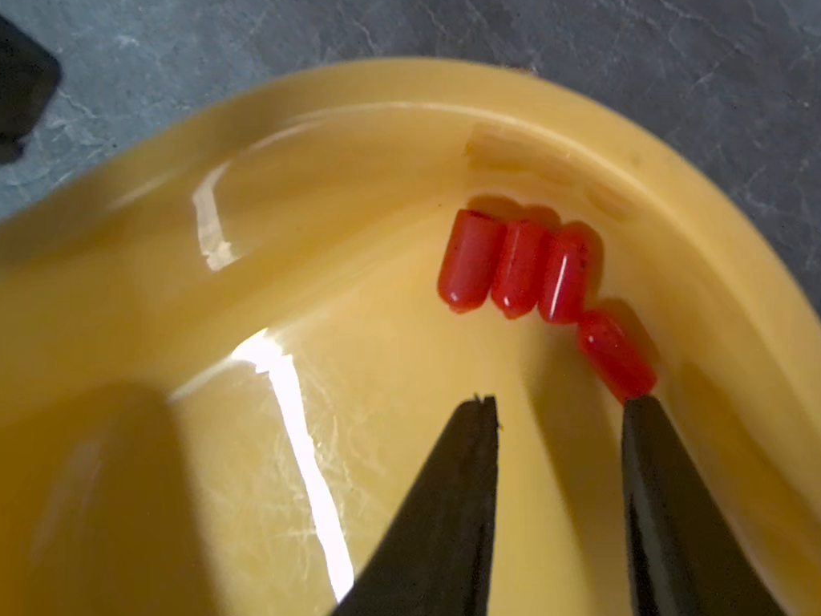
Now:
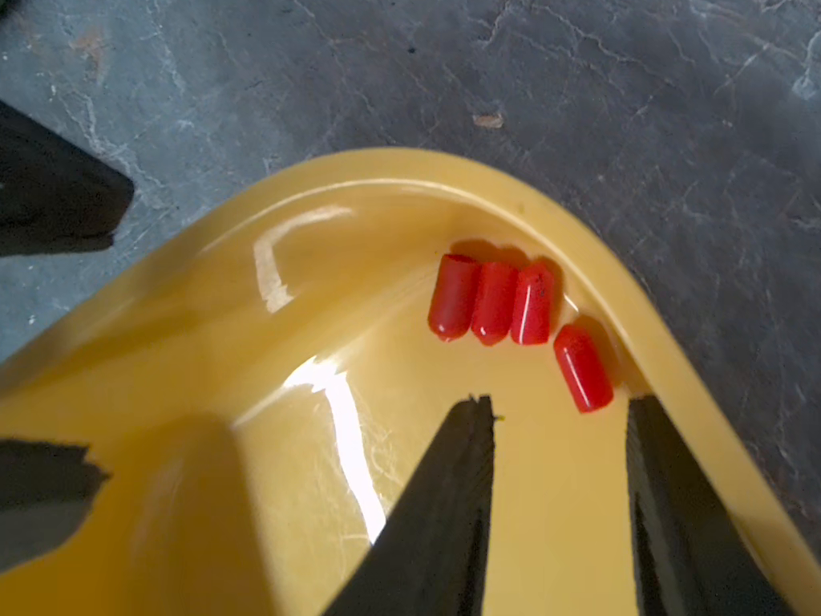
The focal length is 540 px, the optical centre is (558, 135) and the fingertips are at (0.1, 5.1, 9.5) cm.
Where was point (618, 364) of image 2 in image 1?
[659, 356]
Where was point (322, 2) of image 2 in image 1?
out of view
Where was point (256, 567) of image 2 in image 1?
[196, 563]
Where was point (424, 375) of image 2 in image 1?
[421, 350]
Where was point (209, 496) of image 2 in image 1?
[135, 483]
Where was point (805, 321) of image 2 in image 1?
out of view
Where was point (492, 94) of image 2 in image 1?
[526, 41]
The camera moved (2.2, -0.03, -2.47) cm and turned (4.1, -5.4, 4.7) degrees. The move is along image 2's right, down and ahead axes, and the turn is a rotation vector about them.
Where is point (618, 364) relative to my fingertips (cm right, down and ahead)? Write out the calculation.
In image 1: (659, 356)
Lens distortion: small
Without the rotation = (659, 356) rotated by (-4.1, 5.4, -4.7) degrees = (738, 397)
Disparity in x = 738 - 618 = 120 px
Pixels from centre = 738 - 558 = 180 px
Depth = (focal length * move right - pixels from centre * move ahead) / disparity = (540 * 2.2 - 180 * (-2.47)) / 120 = (1188 - (-444.6)) / 120 = 1632.6 / 120 = 13.6 cm
Right of the camera: about 1.5 cm
Down from the camera: about 5.4 cm
From the fingertips = (right, down, depth) - fingertips = (1.5, 5.4, 13.6) - (0.1, 5.1, 9.5) = (1.4, 0.3, 4.1) cm
Would the fingertips close on that exact spot? no
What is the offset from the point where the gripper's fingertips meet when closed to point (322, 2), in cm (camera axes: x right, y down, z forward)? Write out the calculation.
In image 1: out of view, so can't triangulate
Depth: about 16.7 cm
Right of the camera: about -7.3 cm
Down from the camera: about -3.8 cm
From the fingertips = (right, down, depth) - fingertips = (-7.3, -3.8, 16.7) - (0.1, 5.1, 9.5) = (-7.4, -8.9, 7.2) cm
Would the fingertips close on that exact spot? no
